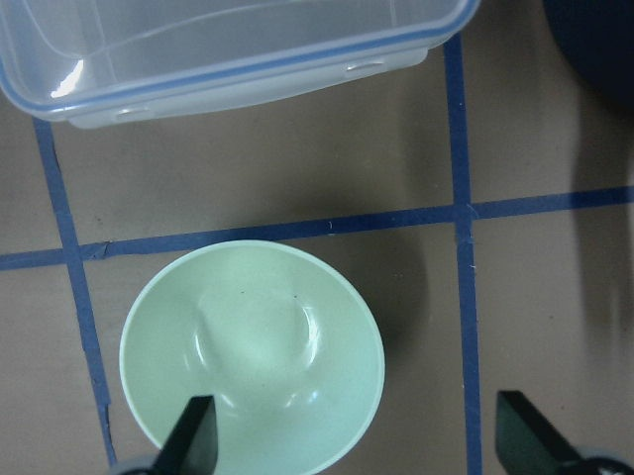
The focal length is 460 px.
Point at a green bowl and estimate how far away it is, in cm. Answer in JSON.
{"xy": [252, 324], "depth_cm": 28.4}
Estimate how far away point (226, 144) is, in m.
0.268
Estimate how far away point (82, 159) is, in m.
0.272
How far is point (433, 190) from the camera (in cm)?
27.1
